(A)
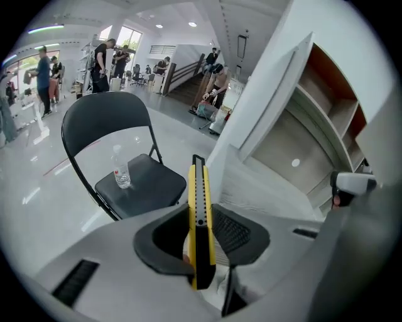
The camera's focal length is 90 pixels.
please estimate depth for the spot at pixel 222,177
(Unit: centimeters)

26 centimeters

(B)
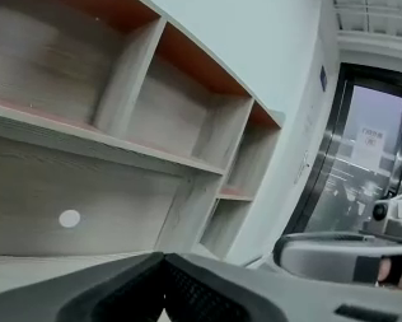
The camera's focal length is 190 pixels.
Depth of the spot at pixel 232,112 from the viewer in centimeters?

52 centimeters

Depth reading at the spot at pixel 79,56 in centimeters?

28 centimeters

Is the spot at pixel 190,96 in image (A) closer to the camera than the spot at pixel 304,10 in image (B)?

no

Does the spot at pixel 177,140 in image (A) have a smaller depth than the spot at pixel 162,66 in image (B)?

no

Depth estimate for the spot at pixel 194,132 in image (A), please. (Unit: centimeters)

162 centimeters

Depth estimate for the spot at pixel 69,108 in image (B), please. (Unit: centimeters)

30 centimeters

